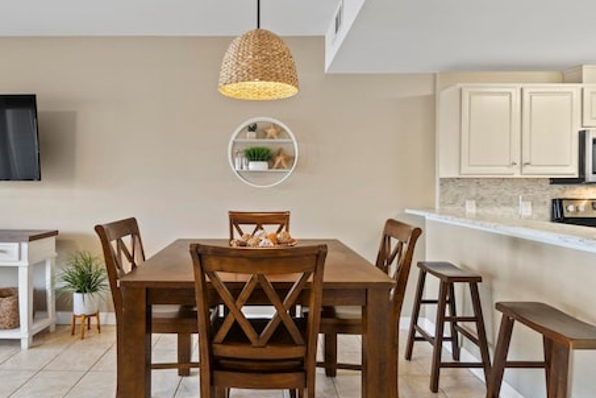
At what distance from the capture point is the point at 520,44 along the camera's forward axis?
312 cm

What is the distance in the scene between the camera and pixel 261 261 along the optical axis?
1.46m

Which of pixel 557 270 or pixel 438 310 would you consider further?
pixel 438 310

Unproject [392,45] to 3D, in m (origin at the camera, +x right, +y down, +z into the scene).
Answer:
(0.66, -1.09, 3.03)

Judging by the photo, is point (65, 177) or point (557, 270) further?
point (65, 177)

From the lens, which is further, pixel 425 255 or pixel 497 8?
pixel 425 255

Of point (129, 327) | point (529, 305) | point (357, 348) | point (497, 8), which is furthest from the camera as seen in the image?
point (357, 348)

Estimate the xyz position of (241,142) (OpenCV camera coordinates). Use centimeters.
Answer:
(-51, -50, 369)

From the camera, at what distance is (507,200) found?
12.8ft

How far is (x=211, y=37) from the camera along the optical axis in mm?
3636

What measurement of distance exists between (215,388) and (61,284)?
2679mm

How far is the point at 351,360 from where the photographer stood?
10.3 ft

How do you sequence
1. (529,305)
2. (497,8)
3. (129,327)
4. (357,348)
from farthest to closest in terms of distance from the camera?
(357,348) → (497,8) → (529,305) → (129,327)

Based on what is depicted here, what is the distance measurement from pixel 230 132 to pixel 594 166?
3.00 metres

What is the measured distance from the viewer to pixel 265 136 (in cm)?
369

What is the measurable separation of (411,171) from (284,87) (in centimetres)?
187

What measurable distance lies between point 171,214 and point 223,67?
1.88 metres

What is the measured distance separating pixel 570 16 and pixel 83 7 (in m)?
3.28

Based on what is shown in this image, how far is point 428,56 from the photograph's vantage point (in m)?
3.32

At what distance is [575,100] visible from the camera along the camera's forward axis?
3.59 metres

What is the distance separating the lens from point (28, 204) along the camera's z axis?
11.7ft

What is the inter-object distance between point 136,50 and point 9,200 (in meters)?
1.75

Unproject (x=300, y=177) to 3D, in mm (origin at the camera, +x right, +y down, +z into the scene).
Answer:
(11, -197, 3754)
